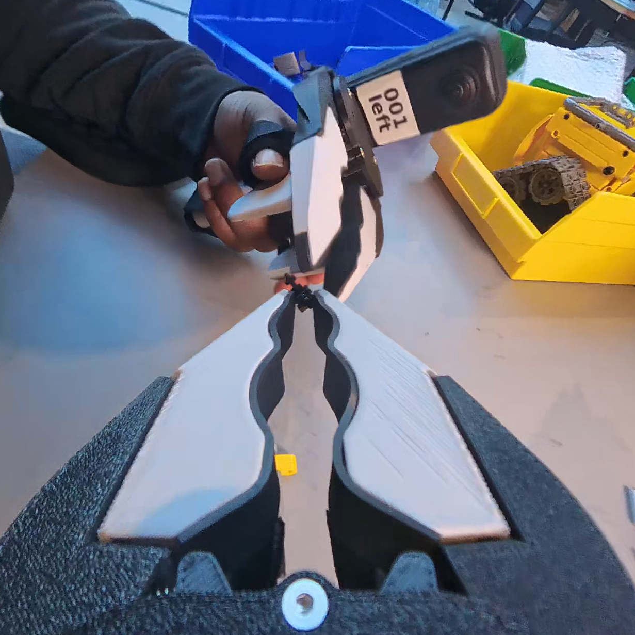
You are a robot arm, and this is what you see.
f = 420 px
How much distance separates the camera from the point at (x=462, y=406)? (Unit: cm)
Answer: The estimated depth of the point at (x=462, y=406) from the camera is 8.7 cm.
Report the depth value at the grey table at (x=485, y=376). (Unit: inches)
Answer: In camera coordinates, the grey table at (x=485, y=376) has a depth of 11.8 in.
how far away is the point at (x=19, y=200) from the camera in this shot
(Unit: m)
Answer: In camera coordinates, the point at (x=19, y=200) has a depth of 0.287 m.
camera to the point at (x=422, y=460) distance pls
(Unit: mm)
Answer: Seen from the camera, the point at (x=422, y=460) lies at a depth of 74 mm.
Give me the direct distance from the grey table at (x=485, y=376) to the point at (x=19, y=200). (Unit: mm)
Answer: The estimated distance from the point at (x=19, y=200) to the grey table at (x=485, y=376) is 349 mm.
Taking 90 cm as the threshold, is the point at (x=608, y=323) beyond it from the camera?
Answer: no
